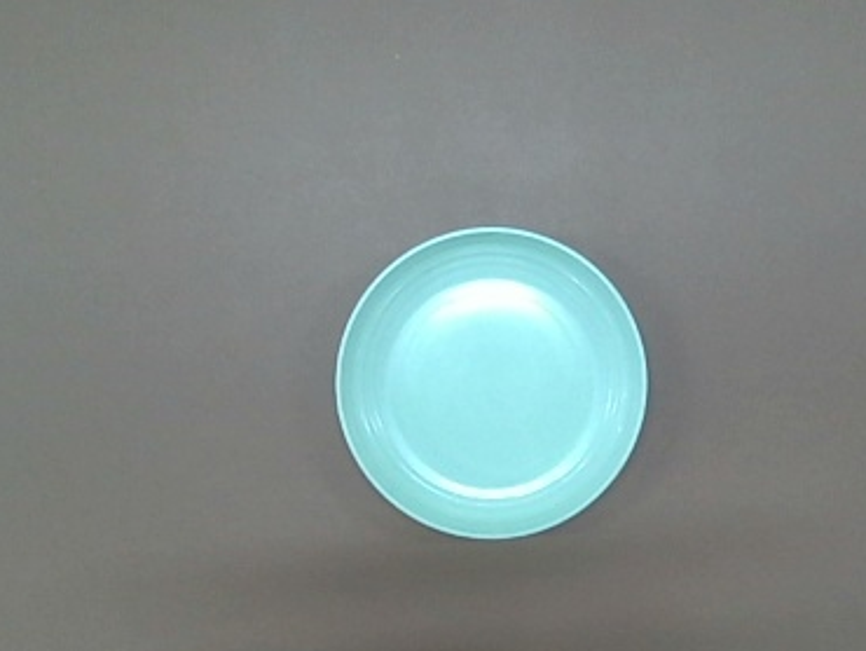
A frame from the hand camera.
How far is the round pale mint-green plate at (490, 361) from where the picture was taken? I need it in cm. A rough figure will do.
Its depth is about 59 centimeters.
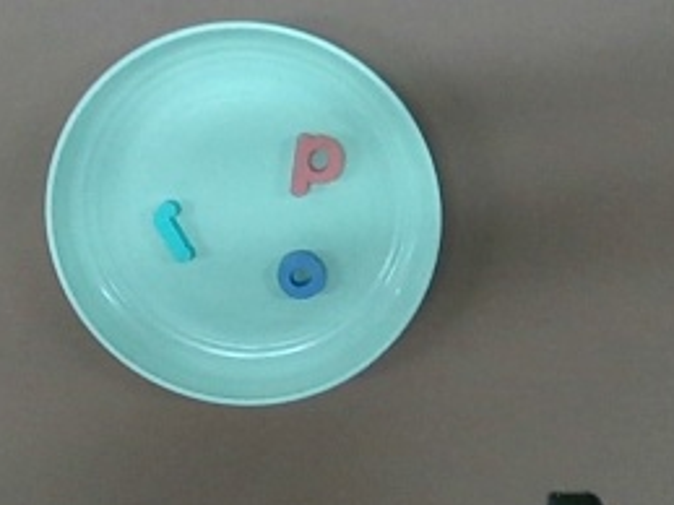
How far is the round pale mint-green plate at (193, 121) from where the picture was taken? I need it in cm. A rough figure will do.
Its depth is about 51 centimeters.
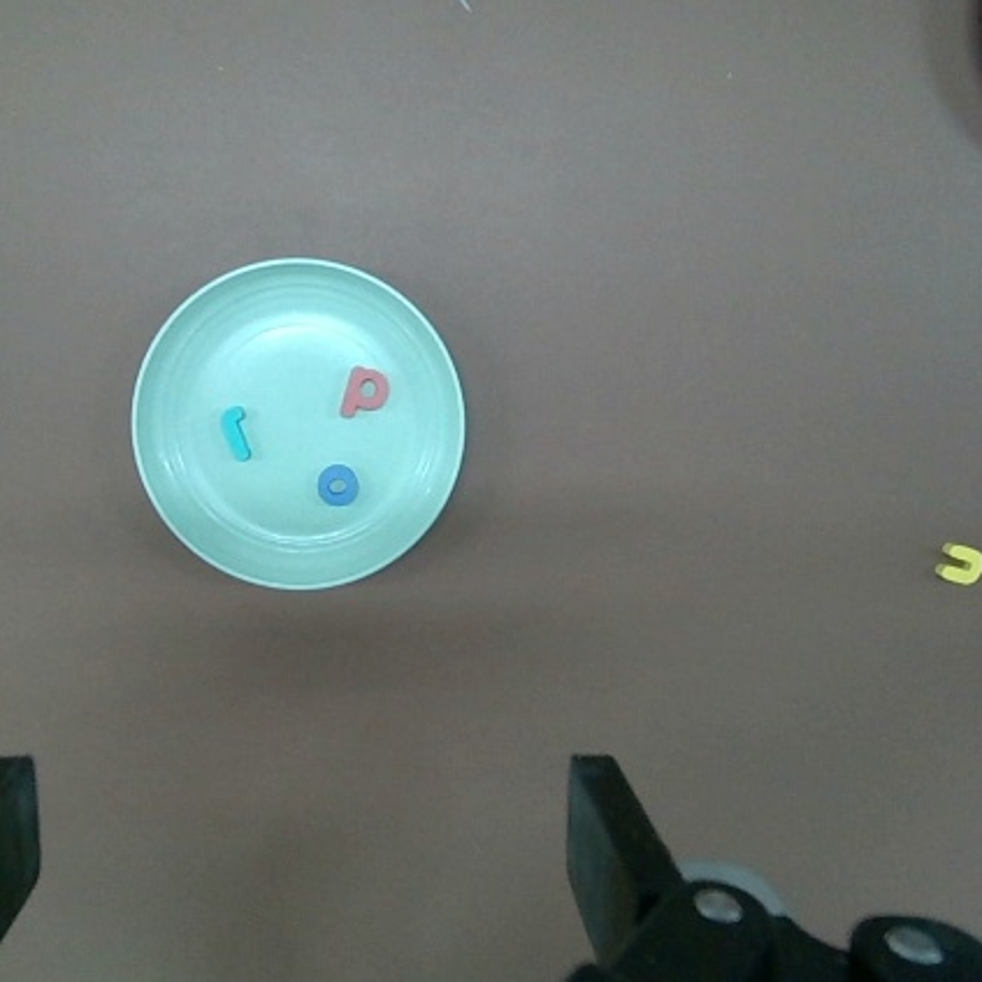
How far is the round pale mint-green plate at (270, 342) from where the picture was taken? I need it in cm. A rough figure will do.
Its depth is about 55 centimeters.
